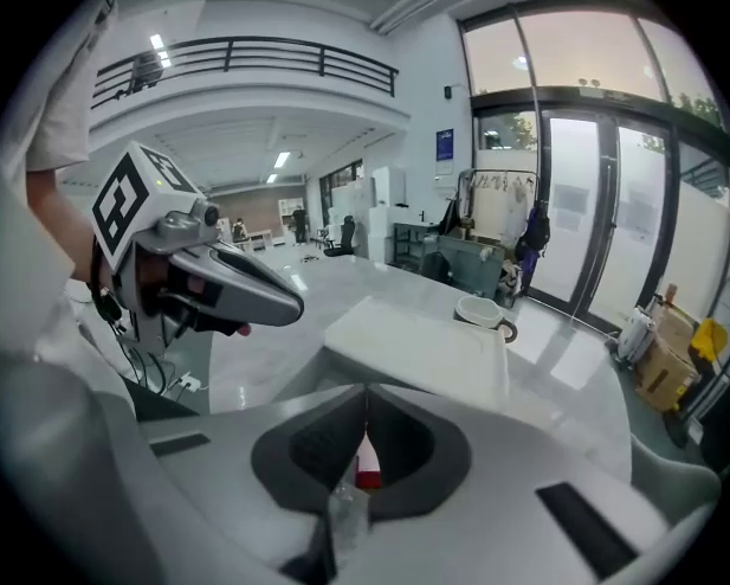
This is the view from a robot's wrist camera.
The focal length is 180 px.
Q: how far past the surface at <254, 339> is the surface at <485, 257>, depth-wise
I need it in metres.
A: Approx. 1.33 m
Q: how much further is the surface at <438, 195> than the surface at <478, 261> from the cam
I need it in metres.
A: Approx. 0.57 m
Q: what depth is the surface at <458, 165> at
I need it in metres.
A: Approx. 2.01 m
Q: Does the surface at <379, 136> appear deeper in the image than the surface at <239, 204>?
A: No
Q: distance the surface at <254, 339> and the surface at <379, 136>
I need it in metres.
A: Approx. 4.03 m
Q: I need the actual distance from the surface at <239, 204> to the surface at <458, 165>, not the on-screen one. I need it in metres.
A: Approx. 5.81 m
